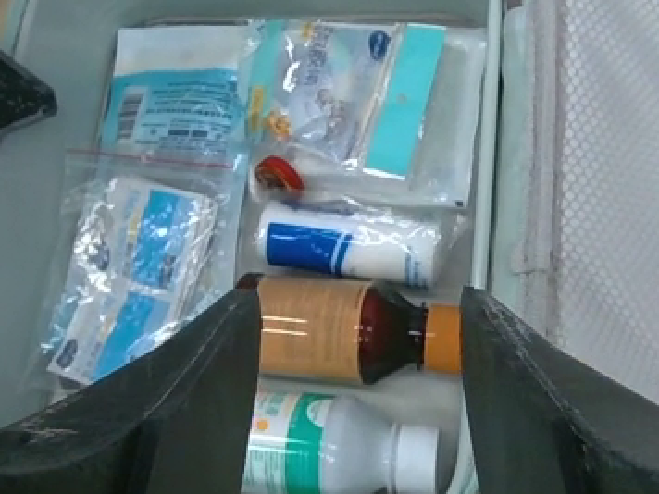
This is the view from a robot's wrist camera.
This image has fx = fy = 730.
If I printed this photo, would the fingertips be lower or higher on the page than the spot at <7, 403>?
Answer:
Higher.
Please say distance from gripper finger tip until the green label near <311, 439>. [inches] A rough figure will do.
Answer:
6 inches.
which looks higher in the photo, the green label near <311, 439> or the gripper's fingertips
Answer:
The gripper's fingertips.
